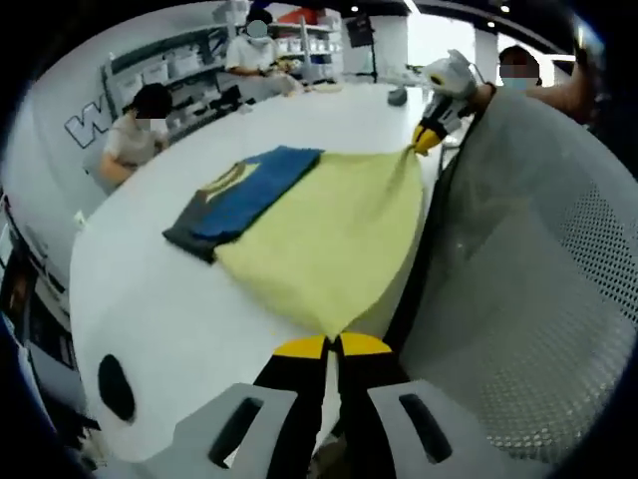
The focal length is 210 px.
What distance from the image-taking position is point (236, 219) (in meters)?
0.322

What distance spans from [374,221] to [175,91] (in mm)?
3047

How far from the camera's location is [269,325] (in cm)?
21.1

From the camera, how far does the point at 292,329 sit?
207 millimetres

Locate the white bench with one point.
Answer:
[159, 308]

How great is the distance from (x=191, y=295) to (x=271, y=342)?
0.135 metres

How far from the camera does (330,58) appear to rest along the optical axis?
10.208 ft

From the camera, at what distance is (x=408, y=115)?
0.701 metres

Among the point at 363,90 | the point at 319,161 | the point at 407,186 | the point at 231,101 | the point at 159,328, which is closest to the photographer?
the point at 159,328

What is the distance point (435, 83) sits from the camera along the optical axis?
24.1cm

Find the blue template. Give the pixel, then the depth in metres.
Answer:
(244, 190), 0.384 metres

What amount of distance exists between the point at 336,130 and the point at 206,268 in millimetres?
531

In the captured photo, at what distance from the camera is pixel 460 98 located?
23.3 cm

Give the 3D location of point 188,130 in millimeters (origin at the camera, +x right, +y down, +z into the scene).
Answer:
(-1662, -1363, 1961)

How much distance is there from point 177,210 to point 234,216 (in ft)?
0.607

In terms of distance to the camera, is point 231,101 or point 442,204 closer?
point 442,204

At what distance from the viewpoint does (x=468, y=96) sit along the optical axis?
224 millimetres

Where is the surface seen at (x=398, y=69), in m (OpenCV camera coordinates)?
(1.295, -2.998, 2.639)

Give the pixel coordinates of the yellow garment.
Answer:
(334, 235)

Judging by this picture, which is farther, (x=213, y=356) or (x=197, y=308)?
(x=197, y=308)
